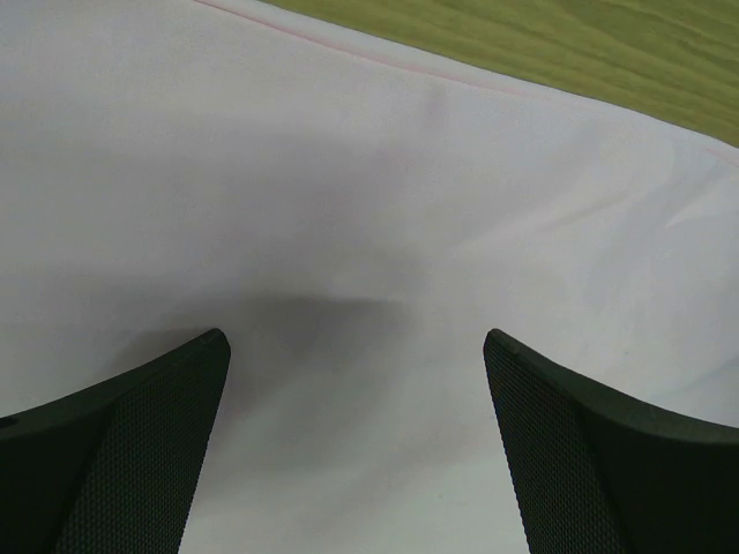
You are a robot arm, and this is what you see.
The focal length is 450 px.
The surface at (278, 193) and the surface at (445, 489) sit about 145 millimeters from each other.
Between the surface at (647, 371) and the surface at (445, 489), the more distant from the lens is the surface at (647, 371).
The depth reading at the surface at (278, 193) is 153 millimeters.
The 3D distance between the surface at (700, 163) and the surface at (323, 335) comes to 202 millimeters.
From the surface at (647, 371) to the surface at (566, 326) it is 64 millimeters.
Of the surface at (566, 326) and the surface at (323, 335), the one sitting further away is the surface at (566, 326).
